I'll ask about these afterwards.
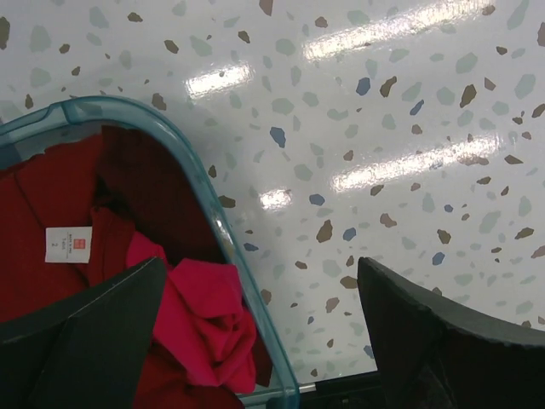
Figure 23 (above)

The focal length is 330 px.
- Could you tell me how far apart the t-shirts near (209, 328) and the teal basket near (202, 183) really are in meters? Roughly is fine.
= 0.11
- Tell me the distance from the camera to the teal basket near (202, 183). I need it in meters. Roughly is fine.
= 0.25
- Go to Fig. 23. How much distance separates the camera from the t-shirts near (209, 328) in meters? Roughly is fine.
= 0.24
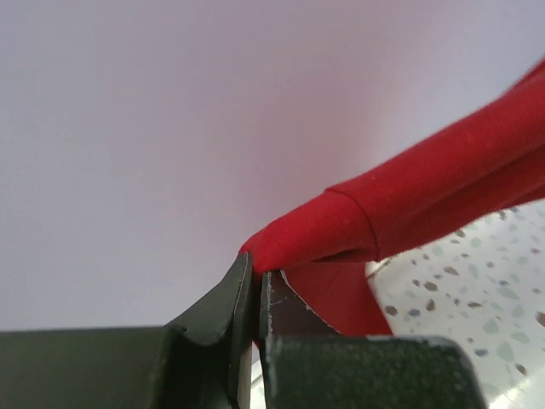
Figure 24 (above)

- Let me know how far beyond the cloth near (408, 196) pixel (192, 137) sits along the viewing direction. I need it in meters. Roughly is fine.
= 0.15
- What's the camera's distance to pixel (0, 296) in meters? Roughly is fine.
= 0.25
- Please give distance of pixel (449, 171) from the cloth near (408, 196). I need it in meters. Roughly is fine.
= 0.02
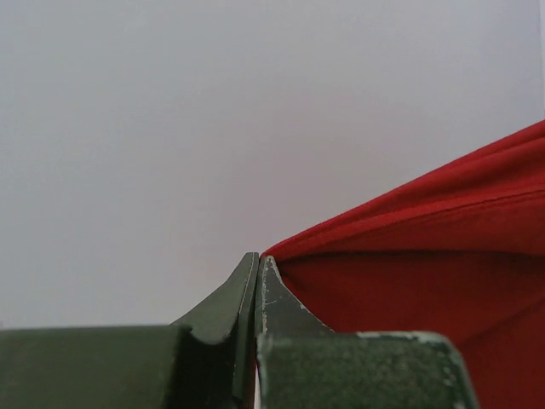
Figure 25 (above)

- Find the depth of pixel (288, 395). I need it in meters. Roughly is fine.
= 0.03
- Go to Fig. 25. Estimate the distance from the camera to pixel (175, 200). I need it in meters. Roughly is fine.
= 0.40
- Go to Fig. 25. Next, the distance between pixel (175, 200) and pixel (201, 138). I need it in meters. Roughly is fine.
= 0.08
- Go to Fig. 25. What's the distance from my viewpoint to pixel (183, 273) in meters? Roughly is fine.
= 0.39
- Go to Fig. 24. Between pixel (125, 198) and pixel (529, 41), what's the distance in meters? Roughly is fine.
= 0.64
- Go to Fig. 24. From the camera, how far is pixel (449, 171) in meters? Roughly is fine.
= 0.13
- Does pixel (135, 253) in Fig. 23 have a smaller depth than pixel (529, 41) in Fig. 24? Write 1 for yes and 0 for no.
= 1
